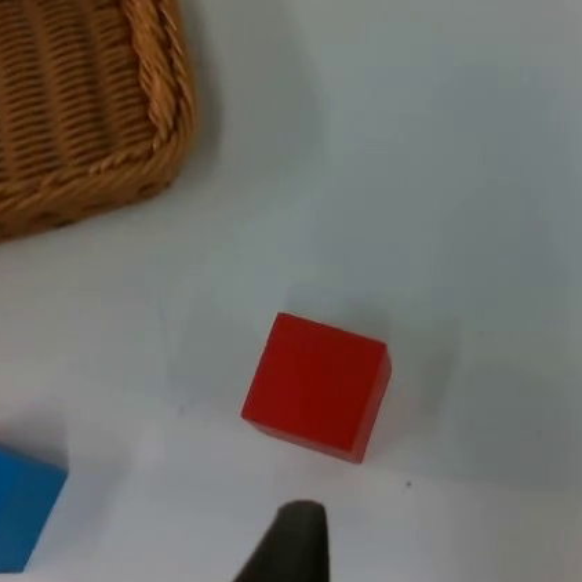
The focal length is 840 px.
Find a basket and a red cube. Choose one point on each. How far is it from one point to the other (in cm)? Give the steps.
Basket: at (133, 159), depth ~ 36.0 cm
Red cube: at (317, 385), depth ~ 34.5 cm
Difference across the image ~ 12.4 cm
Depth difference = 36.0 - 34.5 = 1.5 cm
Total distance = sqrt(difference across the image**2 + depth difference**2) = sqrt(12.4**2 + 1.5**2) = 12.5 cm
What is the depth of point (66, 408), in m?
0.402
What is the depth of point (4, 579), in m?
0.381
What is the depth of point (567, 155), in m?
0.421
